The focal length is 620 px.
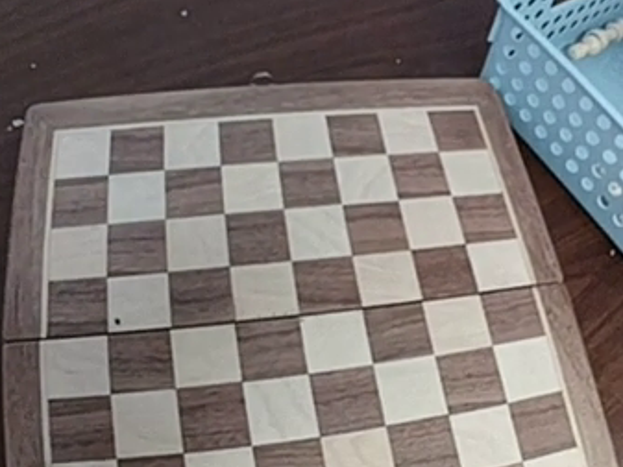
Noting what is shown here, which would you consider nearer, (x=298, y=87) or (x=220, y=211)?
(x=220, y=211)

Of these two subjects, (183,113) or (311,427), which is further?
(183,113)

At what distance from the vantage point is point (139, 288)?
0.295m

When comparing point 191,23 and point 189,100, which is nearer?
point 189,100

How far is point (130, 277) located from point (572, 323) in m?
0.226

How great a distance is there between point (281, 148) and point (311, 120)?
26 mm

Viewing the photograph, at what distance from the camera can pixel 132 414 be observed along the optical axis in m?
0.267

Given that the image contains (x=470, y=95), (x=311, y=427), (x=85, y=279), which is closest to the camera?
(x=311, y=427)

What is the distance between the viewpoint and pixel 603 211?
349 mm

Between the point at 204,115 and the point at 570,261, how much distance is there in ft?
0.760

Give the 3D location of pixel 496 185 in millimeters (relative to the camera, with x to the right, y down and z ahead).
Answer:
(104, -27, 340)

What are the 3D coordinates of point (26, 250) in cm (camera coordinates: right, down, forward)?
(-14.6, 0.9, 29.8)

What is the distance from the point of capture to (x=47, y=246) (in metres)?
0.300

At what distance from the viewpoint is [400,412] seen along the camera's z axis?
0.910ft

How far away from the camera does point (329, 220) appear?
12.62 inches

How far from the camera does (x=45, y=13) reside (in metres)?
0.409

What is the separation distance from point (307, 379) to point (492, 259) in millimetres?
117

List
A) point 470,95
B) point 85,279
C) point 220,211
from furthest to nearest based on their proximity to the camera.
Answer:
1. point 470,95
2. point 220,211
3. point 85,279

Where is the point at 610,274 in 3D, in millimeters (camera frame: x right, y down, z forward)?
(182, 26, 349)

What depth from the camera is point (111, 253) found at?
0.991ft

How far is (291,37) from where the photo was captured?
0.413m

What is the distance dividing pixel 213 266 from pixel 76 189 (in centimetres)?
8.8

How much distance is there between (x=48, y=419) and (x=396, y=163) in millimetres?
224
